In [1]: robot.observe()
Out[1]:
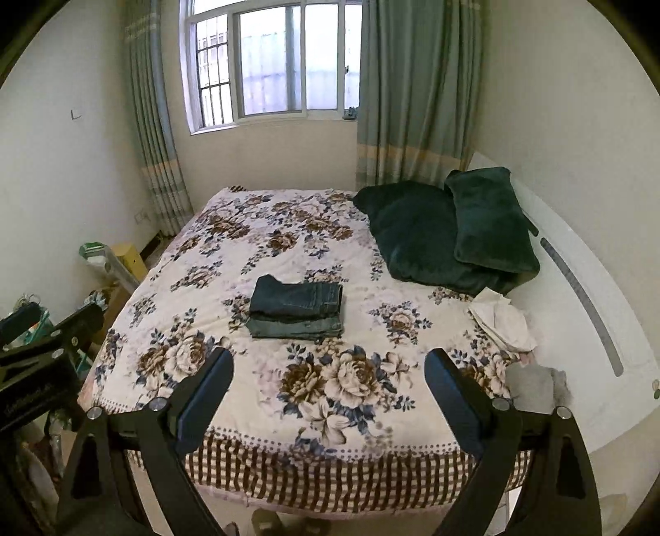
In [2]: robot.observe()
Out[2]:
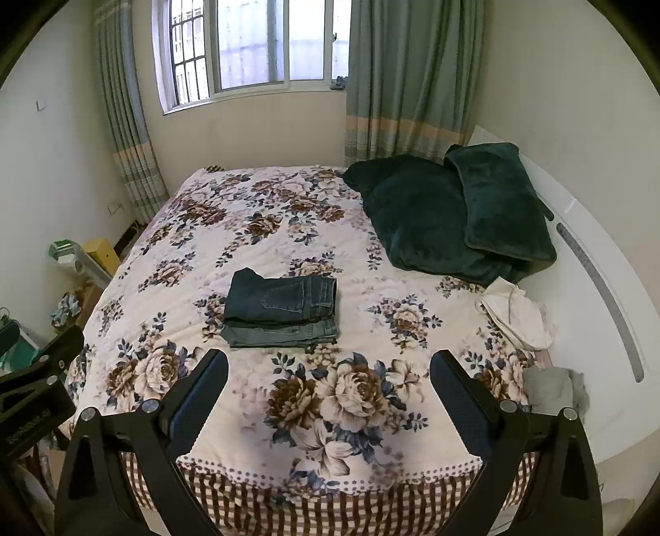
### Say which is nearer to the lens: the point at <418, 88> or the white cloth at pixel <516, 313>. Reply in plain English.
The nearer one is the white cloth at pixel <516, 313>.

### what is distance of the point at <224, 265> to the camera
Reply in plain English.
94.7 centimeters or so.

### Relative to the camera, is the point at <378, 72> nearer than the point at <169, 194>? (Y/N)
Y

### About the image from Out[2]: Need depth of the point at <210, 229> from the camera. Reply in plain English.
Roughly 111.2 centimeters from the viewpoint.

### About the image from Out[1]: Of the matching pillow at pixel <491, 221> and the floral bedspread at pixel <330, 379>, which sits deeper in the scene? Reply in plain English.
The matching pillow is further away.

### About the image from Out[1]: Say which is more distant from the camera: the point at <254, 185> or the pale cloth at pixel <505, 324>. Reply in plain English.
That would be the point at <254, 185>.

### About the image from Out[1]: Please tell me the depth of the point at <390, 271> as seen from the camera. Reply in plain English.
Roughly 114.2 centimeters.

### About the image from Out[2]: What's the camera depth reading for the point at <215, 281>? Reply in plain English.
I'd estimate 88.7 centimeters.

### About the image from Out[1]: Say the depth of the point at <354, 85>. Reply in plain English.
It's roughly 155.9 centimeters from the lens.

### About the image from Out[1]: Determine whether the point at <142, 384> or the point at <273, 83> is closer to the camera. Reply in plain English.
The point at <142, 384>, by the look of it.

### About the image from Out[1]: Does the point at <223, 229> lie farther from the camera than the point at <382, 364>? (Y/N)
Y

